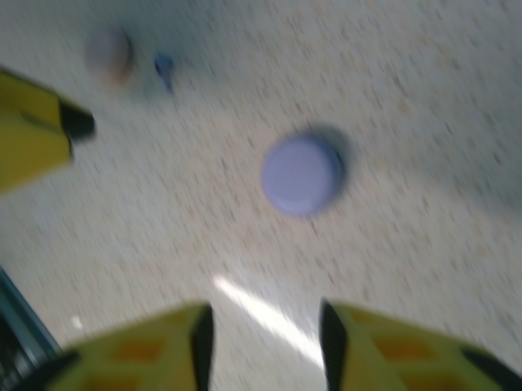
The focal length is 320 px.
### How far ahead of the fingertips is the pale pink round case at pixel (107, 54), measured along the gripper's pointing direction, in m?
0.237 meters

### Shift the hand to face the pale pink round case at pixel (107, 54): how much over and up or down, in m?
0.139 meters to the left and 0.063 meters up

